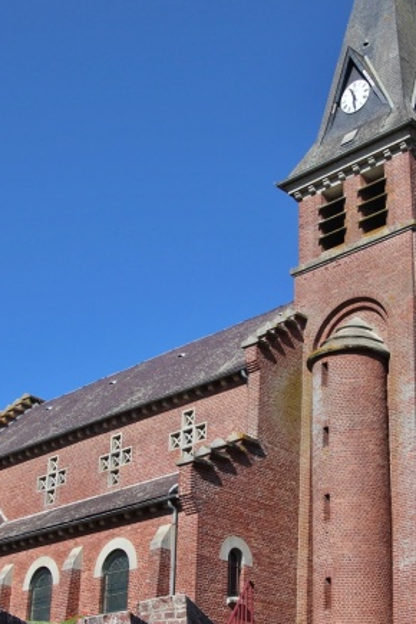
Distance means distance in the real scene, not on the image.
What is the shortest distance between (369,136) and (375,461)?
380 inches

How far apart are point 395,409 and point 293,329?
4.15 metres

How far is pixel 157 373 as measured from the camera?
110ft

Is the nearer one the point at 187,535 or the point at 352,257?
the point at 187,535

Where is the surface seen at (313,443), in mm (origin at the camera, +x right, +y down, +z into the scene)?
(2702, 3382, 25855)

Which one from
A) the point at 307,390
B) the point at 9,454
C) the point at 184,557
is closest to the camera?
the point at 184,557

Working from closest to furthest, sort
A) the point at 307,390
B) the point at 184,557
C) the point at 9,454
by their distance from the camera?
1. the point at 184,557
2. the point at 307,390
3. the point at 9,454

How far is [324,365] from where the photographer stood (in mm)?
25776

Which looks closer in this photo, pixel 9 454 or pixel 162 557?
pixel 162 557

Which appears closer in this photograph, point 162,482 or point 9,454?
point 162,482

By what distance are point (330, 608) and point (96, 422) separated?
10.8 meters

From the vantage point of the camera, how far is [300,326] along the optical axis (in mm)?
28015

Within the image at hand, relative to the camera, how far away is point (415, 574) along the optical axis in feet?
73.4

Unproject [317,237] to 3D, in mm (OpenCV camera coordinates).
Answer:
(3160, -2136, 29259)

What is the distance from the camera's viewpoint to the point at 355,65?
1269 inches

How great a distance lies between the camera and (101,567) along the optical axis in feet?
85.9

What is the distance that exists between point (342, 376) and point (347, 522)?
363cm

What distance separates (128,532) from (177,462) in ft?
7.06

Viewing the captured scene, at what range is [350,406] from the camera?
24877 mm

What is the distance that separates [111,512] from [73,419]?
8.92 meters

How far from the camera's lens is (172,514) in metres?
24.2

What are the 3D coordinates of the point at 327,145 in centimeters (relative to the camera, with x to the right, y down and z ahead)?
(367, -508, 3125)

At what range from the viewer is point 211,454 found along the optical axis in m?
24.0
